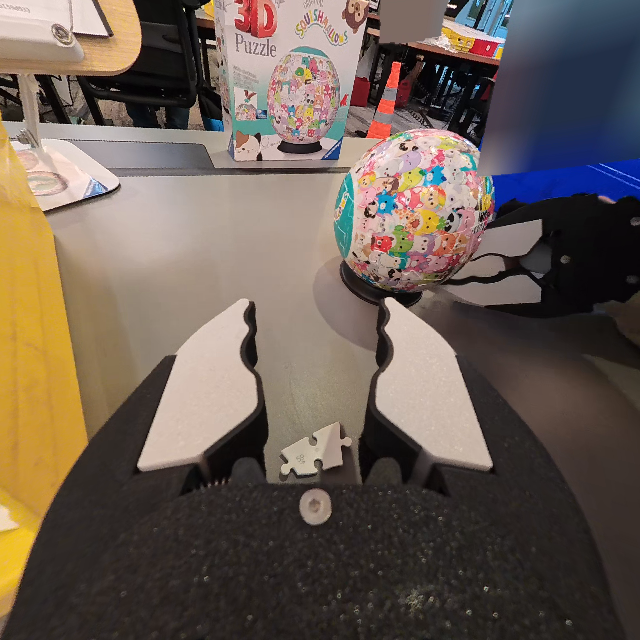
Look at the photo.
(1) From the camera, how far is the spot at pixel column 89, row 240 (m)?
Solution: 0.254m
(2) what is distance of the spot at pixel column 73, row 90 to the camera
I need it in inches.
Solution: 86.5in
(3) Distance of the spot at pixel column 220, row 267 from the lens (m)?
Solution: 0.260m
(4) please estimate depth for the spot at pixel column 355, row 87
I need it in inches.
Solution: 142.8in
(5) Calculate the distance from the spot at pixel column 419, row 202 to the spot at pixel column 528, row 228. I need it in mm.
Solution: 109mm
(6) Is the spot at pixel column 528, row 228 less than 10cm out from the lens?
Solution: No
